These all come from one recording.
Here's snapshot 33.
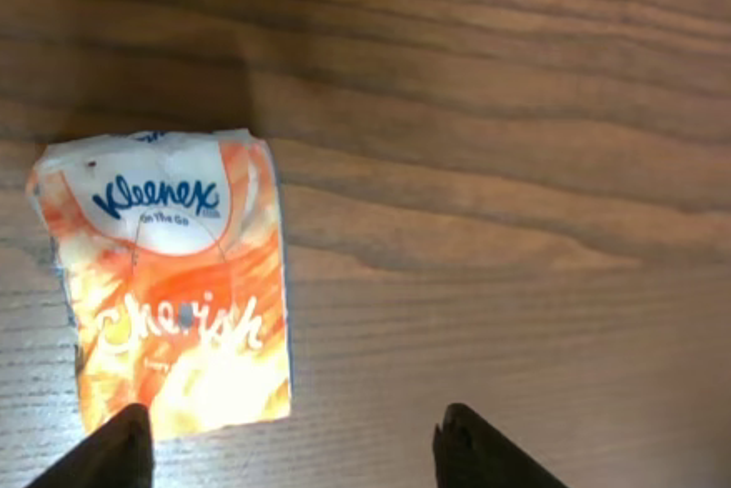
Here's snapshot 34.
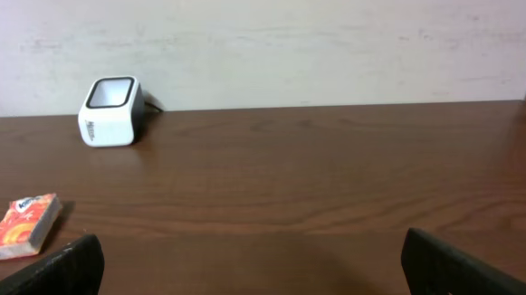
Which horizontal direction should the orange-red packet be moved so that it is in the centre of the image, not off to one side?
right
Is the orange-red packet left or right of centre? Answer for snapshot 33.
left
